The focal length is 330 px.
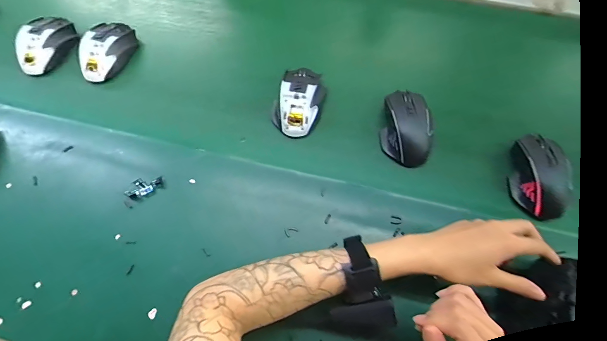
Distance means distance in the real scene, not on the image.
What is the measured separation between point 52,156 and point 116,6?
31.3 cm

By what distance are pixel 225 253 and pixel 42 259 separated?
0.798ft

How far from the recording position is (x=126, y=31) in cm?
56.7

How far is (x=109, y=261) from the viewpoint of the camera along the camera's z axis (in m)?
0.430

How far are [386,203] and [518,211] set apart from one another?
179 mm

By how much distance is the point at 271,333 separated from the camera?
1.287ft

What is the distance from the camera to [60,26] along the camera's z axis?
1.870 ft

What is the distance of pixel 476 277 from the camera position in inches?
13.25

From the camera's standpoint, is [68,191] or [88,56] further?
[88,56]

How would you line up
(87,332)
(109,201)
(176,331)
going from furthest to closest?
(109,201), (87,332), (176,331)

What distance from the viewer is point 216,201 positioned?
1.517 ft

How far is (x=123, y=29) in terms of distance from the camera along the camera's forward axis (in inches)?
22.31

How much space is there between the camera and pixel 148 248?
0.433 m

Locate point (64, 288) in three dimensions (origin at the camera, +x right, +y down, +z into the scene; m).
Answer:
(-0.304, 0.150, 0.421)

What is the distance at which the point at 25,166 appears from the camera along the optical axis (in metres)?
0.489

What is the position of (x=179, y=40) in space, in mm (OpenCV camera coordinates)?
(-220, -232, 586)

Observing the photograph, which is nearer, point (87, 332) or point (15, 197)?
point (87, 332)

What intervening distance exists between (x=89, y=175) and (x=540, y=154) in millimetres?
622

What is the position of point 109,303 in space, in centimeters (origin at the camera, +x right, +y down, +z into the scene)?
(-24.3, 16.7, 41.3)

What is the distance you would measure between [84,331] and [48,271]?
9.6 cm

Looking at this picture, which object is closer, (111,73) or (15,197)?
(15,197)

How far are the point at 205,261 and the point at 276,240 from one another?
95 millimetres

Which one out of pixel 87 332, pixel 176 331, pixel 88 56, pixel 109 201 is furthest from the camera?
pixel 88 56
